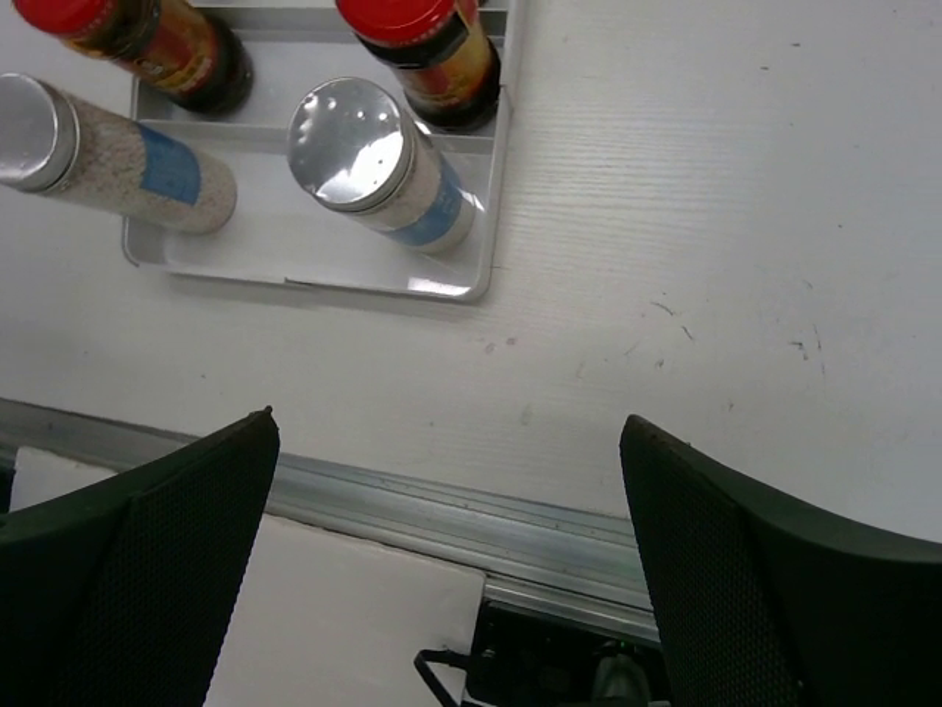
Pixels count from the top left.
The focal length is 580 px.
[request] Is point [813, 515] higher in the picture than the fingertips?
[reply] no
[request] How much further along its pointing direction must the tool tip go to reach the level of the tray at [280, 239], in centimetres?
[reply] about 25.9 centimetres
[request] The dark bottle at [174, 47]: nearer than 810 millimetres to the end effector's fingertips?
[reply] yes
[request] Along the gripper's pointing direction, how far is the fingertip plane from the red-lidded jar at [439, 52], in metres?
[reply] about 0.217 metres
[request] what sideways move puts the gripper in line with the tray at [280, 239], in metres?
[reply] 0.138 metres left
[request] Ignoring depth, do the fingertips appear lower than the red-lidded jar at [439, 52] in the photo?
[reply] yes
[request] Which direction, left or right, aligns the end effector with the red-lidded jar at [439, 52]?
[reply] left
